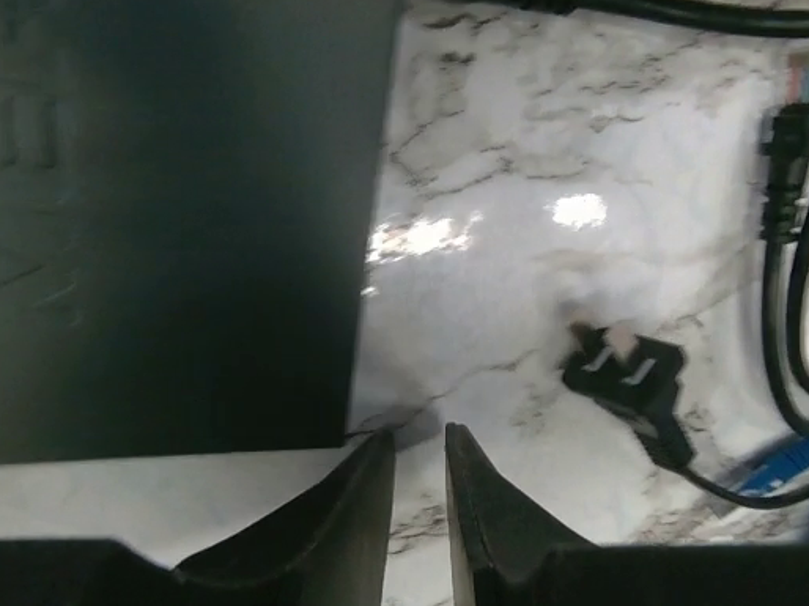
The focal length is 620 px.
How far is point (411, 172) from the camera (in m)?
0.127
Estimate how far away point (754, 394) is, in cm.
19.8
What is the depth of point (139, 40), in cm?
8.0
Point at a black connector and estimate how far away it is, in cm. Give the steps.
Location: (795, 131)
Edge pixels: (766, 240), (802, 103)
Span in pixels = √((802 − 766)² + (240 − 103)²) = 142 px
Actual span ≈ 3.4 cm
Depth = focal length × actual span / span in pixels = 620 × 3.4 / 142 = 14.8 cm
